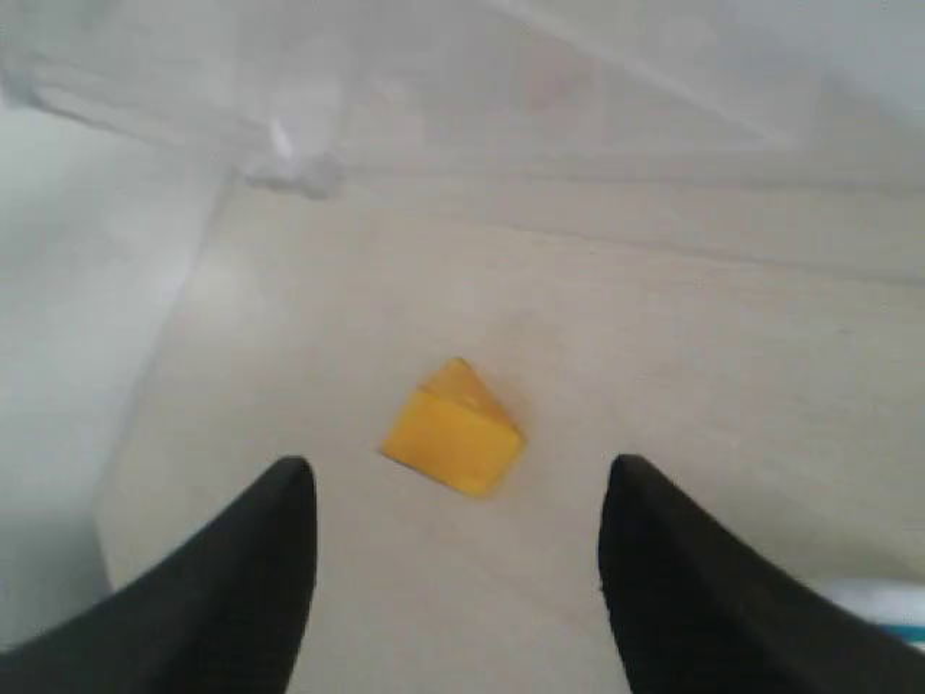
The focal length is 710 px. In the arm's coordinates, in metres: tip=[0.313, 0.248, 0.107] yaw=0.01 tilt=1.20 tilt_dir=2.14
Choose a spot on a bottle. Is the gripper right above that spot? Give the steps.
Bottle: pixel (885, 600)
Spot straight below the gripper: (826, 595)
Offset right in the image ≈ 0.014 m
Offset up in the image ≈ -0.003 m
Image right, in the arm's axes = (cos(yaw), sin(yaw)) = (cos(0.01), sin(0.01)) = (1.000, 0.010)
Image up, in the arm's axes = (-sin(yaw), cos(yaw)) = (-0.010, 1.000)
Move = offset right × image right + offset up × image up = 0.014 × (1.000, 0.010) + (-0.003) × (-0.010, 1.000) = (0.014, -0.003) m
New position = tip + move = (0.313, 0.248) + (0.014, -0.003) = (0.327, 0.245) m
Length of the move = √(0.014² + (-0.003)²) = 0.014 m
Lined up (within 0.02 m)? 0.014 < 0.02, so yes
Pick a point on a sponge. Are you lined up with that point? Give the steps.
Sponge: pixel (453, 431)
Spot straight below the gripper: (826, 595)
Offset right in the image ≈ -0.115 m
Offset up in the image ≈ 0.073 m
Image right, in the arm's axes = (cos(yaw), sin(yaw)) = (cos(0.01), sin(0.01)) = (1.000, 0.010)
Image up, in the arm's axes = (-sin(yaw), cos(yaw)) = (-0.010, 1.000)
Move = offset right × image right + offset up × image up = -0.115 × (1.000, 0.010) + 0.073 × (-0.010, 1.000) = (-0.116, 0.072) m
New position = tip + move = (0.313, 0.248) + (-0.116, 0.072) = (0.197, 0.320) m
Length of the move = √((-0.116)² + 0.072²) = 0.137 m
Lined up (within 0.02 m)? 0.137 ≥ 0.02, so no
